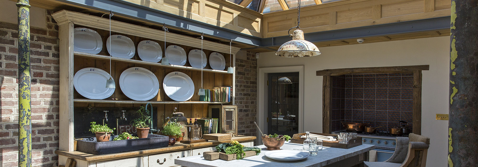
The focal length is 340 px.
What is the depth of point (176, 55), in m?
5.051
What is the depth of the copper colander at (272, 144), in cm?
351.4
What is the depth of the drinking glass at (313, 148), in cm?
325.4
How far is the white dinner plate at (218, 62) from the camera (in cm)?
568.8
